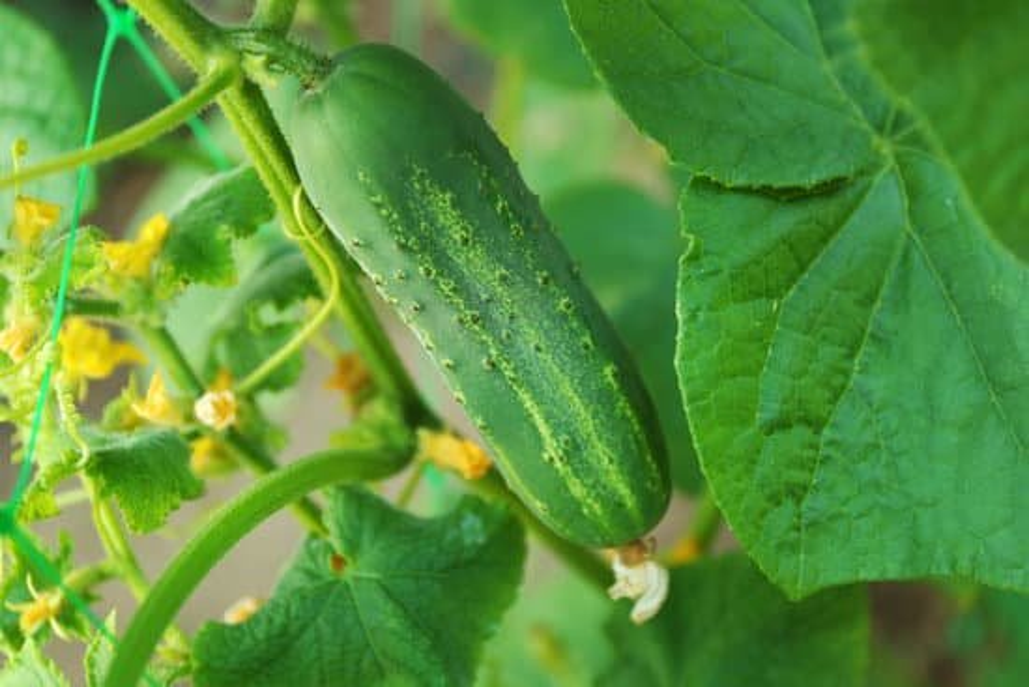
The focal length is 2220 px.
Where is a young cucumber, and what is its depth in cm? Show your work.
Pixel: (483, 289)
Opposite edges: (337, 60), (644, 532)
Size in the image = √((644 − 337)² + (532 − 60)²) = 563 px
Real size ≈ 11.3 cm
Depth = focal length × real size / size in the image = 2220 × 11.3 / 563 = 44.6 cm
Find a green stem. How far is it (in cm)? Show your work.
Pixel: (311, 321)
Opposite edges: (249, 392), (300, 190)
Size in the image = √((300 − 249)² + (392 − 190)²) = 208 px
Real size ≈ 4.6 cm
Depth = focal length × real size / size in the image = 2220 × 4.6 / 208 = 49.1 cm
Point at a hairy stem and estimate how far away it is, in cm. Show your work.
Pixel: (232, 435)
Opposite edges: (143, 326), (320, 534)
Size in the image = √((320 − 143)² + (534 − 326)²) = 273 px
Real size ≈ 5.9 cm
Depth = focal length × real size / size in the image = 2220 × 5.9 / 273 = 48.0 cm
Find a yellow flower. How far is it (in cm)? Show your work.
Pixel: (92, 350)
Opposite edges: (60, 341), (144, 360)
Size in the image = √((144 − 60)² + (360 − 341)²) = 86 px
Real size ≈ 1.9 cm
Depth = focal length × real size / size in the image = 2220 × 1.9 / 86 = 49.0 cm
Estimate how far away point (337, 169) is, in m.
0.438
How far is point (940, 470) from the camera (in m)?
0.452
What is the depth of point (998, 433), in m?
0.452
